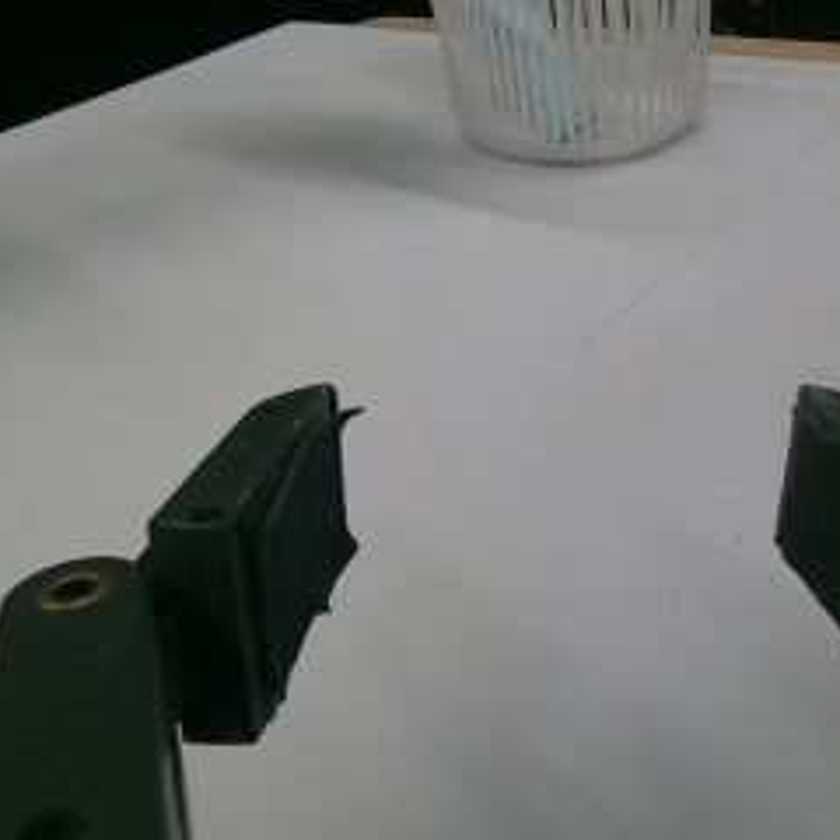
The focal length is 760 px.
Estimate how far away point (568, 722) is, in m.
0.15
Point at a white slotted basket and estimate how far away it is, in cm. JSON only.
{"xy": [572, 71], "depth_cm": 31.8}
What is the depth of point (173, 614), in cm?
6.9
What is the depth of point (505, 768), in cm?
14.4
